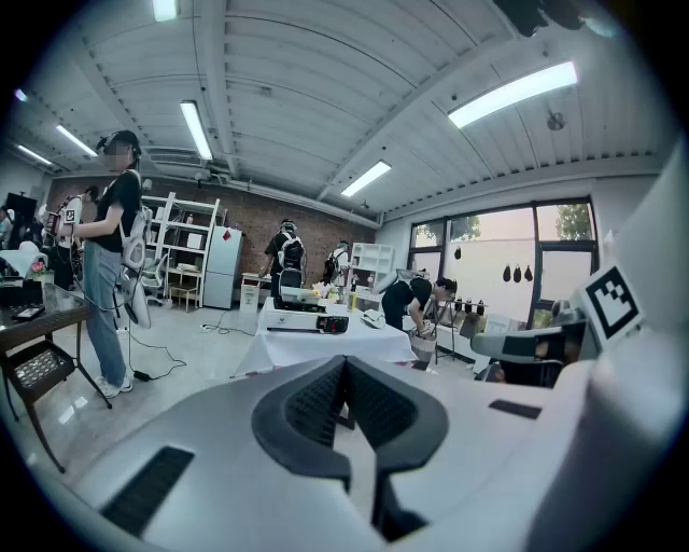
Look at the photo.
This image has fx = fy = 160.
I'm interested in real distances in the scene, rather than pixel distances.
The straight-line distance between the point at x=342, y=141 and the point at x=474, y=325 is 3.6 metres.
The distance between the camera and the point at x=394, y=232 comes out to 4.2 metres.
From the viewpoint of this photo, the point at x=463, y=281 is 2.8 metres away.
